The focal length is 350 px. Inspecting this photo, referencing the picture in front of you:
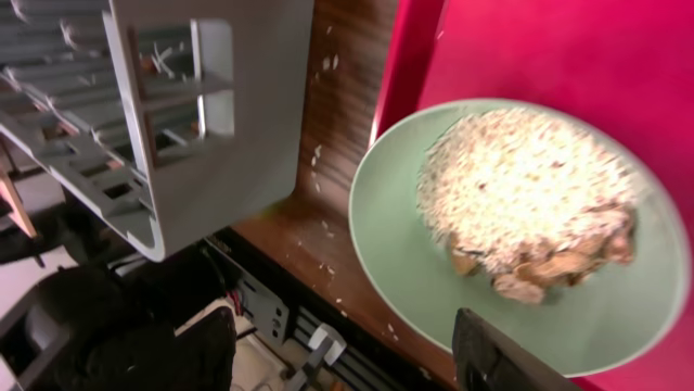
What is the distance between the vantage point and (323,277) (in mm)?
289

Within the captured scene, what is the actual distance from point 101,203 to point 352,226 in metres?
0.16

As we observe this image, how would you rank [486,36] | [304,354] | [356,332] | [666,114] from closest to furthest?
[666,114], [486,36], [356,332], [304,354]

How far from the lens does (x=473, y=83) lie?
0.529 feet

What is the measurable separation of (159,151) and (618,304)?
0.716 feet

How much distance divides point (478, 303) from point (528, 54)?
12.6cm

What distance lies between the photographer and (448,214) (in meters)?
0.19

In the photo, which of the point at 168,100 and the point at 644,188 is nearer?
the point at 644,188

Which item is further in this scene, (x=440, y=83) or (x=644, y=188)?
(x=440, y=83)

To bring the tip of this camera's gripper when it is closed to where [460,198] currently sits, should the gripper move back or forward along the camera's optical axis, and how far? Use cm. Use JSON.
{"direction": "forward", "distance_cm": 8.3}

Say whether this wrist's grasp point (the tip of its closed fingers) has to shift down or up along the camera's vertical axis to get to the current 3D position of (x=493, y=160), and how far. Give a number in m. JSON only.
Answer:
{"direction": "up", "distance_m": 0.051}

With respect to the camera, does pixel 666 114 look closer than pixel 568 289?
Yes

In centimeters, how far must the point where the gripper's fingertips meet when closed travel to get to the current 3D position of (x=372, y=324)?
19.6

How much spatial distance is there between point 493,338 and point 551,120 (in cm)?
10.5

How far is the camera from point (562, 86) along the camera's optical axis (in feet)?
0.46

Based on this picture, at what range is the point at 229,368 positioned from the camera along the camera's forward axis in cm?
8.9

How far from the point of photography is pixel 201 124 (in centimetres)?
17.8

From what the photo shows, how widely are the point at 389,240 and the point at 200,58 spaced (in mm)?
128

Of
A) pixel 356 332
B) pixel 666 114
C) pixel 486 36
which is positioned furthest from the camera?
pixel 356 332

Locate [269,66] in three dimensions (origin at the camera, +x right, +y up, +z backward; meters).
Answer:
(-0.039, 0.068, -0.185)

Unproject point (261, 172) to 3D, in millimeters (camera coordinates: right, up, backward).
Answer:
(-52, 14, -224)

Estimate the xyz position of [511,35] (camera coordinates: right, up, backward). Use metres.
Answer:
(0.069, 0.066, -0.144)

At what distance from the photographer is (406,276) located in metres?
0.19

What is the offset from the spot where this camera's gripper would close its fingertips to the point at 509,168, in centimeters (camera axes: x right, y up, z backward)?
(7.4, 4.6, -6.2)

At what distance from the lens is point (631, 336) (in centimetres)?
13.9

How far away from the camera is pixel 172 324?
274 mm

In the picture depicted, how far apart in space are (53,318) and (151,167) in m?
0.15
